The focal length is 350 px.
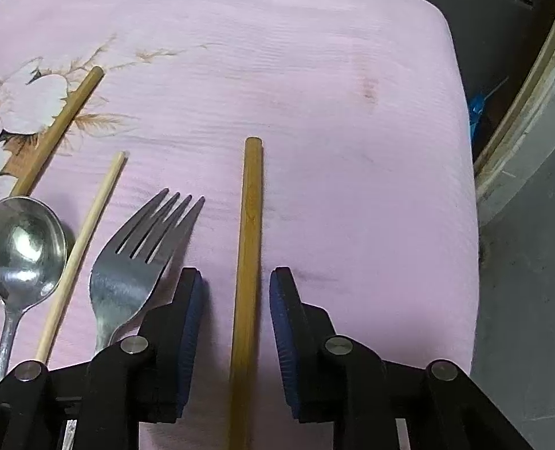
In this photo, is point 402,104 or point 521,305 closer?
point 402,104

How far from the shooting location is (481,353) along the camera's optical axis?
0.75 metres

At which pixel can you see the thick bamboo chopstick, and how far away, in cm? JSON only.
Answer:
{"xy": [248, 265], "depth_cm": 12.8}

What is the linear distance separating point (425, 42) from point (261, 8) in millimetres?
128

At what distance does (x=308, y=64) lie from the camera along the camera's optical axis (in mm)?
193

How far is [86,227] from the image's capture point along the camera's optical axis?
132mm

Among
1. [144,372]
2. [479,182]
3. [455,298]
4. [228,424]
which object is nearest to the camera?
[144,372]

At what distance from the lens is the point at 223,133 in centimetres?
16.4

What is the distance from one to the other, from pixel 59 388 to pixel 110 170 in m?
0.11

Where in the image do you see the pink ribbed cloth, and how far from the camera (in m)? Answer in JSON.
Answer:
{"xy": [291, 47], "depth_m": 0.202}

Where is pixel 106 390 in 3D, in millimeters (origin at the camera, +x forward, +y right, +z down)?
(61, -34, 36)

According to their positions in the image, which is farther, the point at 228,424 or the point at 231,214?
the point at 231,214

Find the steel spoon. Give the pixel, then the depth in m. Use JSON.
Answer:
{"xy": [23, 246], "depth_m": 0.113}

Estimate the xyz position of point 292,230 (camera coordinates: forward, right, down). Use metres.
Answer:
(0.137, 0.006, 0.002)

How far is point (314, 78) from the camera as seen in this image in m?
0.19

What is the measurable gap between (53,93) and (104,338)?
0.16 meters

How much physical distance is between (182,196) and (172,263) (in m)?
0.03

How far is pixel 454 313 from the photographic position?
0.12 meters

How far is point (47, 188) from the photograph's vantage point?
0.470 feet

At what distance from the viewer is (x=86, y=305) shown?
11.8 centimetres
